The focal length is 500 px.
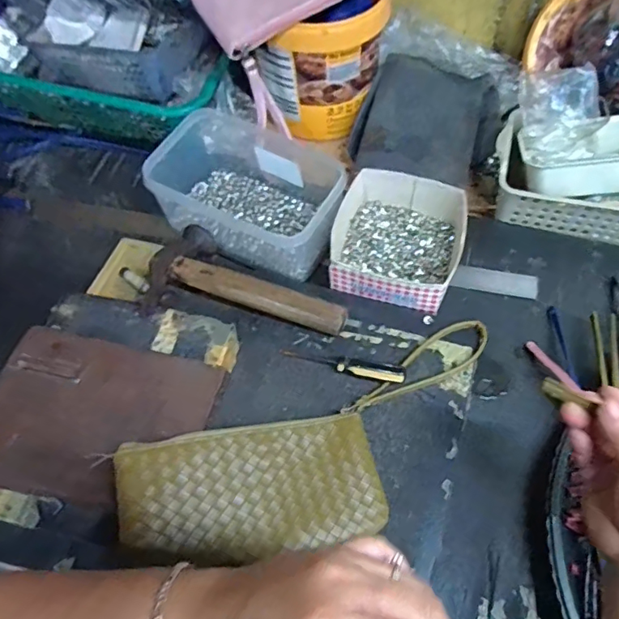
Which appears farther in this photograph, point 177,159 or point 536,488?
point 177,159

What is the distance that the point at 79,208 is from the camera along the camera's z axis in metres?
0.66

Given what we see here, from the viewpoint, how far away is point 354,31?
2.033 ft

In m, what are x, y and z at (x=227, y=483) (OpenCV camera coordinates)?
(-0.064, 0.140, 0.396)

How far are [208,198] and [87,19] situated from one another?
25.9 cm

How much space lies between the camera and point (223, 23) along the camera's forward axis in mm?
597

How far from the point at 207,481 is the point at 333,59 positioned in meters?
0.49

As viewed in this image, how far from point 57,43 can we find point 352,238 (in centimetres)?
41.0

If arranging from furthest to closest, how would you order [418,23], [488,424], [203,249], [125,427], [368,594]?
[418,23], [203,249], [488,424], [125,427], [368,594]

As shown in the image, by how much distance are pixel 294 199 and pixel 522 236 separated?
280 millimetres

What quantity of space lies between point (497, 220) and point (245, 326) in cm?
33.4

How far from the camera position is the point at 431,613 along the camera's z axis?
0.564 ft

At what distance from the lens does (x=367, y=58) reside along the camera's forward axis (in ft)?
2.20

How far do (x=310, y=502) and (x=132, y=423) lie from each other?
0.16 m

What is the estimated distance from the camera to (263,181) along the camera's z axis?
2.193ft

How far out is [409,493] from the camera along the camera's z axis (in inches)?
16.86

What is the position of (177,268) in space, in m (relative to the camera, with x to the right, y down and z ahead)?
(-0.126, -0.035, 0.531)

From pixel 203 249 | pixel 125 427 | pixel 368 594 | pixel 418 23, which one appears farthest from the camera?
pixel 418 23

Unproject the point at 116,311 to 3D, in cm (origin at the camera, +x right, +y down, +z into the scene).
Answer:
(-17.7, 0.7, 50.9)

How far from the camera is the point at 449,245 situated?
58.9 cm

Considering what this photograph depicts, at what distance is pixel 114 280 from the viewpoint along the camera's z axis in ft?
1.88

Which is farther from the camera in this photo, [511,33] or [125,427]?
[511,33]

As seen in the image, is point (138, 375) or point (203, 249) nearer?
point (138, 375)
